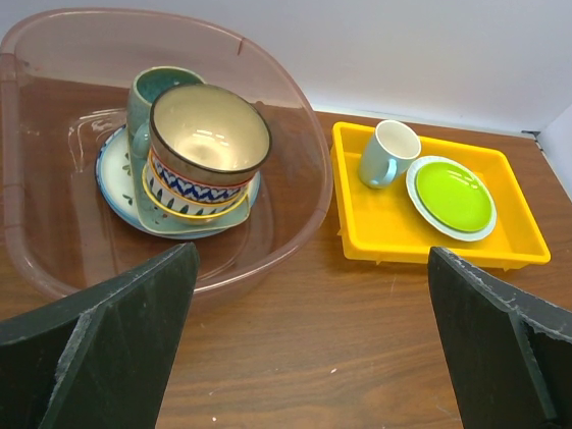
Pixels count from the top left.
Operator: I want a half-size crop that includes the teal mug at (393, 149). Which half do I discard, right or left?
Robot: Left.
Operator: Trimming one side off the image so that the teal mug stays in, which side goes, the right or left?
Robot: Left.
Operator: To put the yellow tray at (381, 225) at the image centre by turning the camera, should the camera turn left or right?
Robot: Right.
